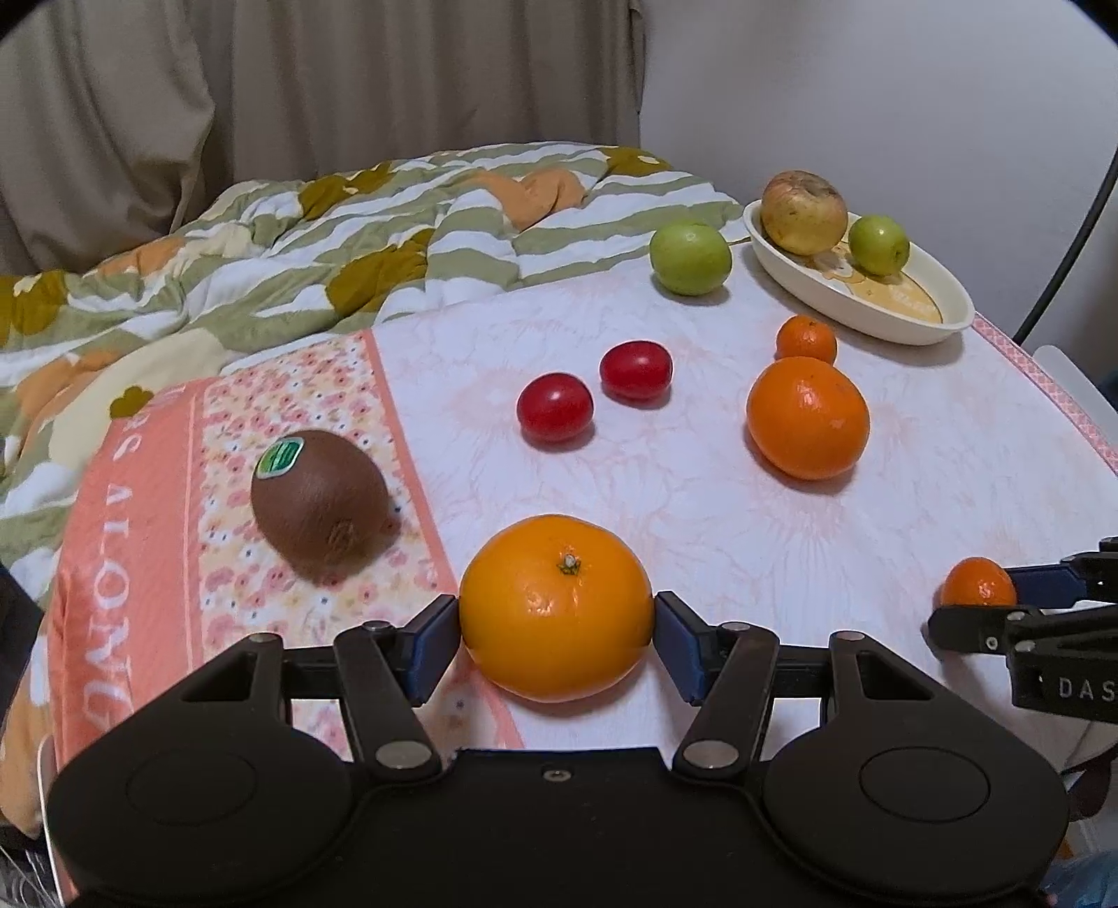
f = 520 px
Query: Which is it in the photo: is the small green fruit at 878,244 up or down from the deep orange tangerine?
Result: up
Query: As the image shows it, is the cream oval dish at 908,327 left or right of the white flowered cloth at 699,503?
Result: right
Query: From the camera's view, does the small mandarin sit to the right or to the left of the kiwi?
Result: right
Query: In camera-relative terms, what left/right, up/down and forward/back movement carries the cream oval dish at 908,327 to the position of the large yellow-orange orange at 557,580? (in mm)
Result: 223 left, then 126 down, then 133 back
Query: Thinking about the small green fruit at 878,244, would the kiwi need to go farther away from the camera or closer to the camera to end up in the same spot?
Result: farther
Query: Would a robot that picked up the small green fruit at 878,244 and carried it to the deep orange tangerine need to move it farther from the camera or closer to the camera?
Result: closer
